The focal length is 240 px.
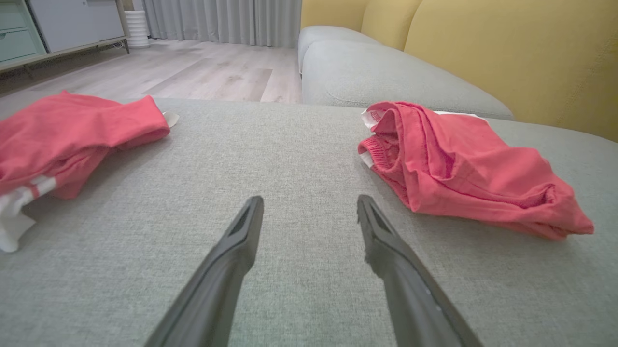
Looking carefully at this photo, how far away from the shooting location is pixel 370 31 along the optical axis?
2110mm

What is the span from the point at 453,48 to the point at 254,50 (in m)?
2.585

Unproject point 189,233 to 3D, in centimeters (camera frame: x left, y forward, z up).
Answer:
(8.6, 16.6, -3.5)

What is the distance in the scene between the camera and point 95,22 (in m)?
1.824

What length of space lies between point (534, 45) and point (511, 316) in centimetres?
85.1

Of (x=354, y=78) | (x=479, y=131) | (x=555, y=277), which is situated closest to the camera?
(x=555, y=277)

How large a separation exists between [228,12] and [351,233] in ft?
12.595

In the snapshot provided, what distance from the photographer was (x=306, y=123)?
0.319m

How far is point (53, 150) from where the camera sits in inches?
6.13

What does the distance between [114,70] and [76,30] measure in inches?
14.89

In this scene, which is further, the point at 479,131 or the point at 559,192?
the point at 479,131

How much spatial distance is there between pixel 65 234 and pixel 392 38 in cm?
192.0

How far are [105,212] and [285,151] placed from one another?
16.2cm

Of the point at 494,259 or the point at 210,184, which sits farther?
the point at 210,184

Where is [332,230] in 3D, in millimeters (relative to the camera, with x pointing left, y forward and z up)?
(-17, 177, -34)

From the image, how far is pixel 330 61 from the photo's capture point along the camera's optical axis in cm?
85.7

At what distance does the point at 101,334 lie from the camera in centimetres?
11.9

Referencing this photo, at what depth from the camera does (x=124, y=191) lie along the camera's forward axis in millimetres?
192

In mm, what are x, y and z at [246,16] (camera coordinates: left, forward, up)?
(843, 3071, 2254)

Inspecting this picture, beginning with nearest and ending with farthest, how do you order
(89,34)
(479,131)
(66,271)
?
(66,271) → (479,131) → (89,34)

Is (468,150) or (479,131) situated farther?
(479,131)

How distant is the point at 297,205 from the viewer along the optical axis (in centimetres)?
19.3

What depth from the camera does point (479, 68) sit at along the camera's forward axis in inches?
32.49
